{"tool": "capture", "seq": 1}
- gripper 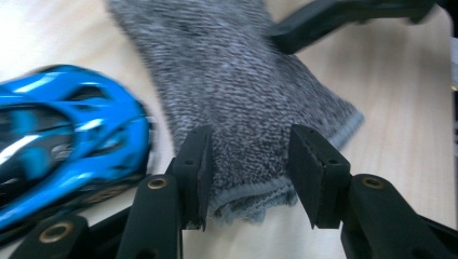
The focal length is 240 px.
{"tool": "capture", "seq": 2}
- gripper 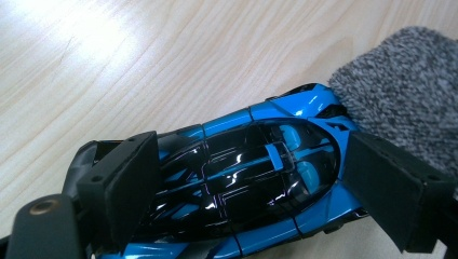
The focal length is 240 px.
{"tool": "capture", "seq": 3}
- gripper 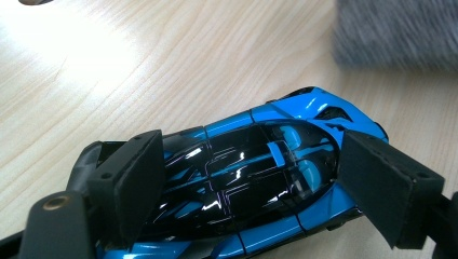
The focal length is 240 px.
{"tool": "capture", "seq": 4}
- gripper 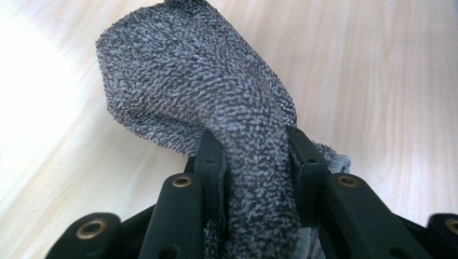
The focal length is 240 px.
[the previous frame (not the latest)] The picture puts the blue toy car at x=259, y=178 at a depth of 9.3 cm.
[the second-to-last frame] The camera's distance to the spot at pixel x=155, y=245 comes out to 7.9 cm.
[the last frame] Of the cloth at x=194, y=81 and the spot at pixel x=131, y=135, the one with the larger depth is the spot at pixel x=131, y=135.
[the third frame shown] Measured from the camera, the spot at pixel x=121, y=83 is 16.5 cm away.
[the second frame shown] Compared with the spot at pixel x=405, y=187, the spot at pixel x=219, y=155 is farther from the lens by 3.7 cm.
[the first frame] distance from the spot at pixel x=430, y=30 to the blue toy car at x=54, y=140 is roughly 31.2 cm
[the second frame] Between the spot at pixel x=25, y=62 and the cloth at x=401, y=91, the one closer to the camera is the cloth at x=401, y=91.
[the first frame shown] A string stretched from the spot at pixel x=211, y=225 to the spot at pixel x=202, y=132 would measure 5.6 cm.
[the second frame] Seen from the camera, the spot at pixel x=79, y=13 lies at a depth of 19.1 cm.
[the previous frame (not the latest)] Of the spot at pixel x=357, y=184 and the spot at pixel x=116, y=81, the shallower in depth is the spot at pixel x=357, y=184.
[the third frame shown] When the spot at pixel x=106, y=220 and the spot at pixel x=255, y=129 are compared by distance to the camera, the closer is the spot at pixel x=106, y=220.
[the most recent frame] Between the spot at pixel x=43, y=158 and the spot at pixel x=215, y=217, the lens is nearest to the spot at pixel x=215, y=217.
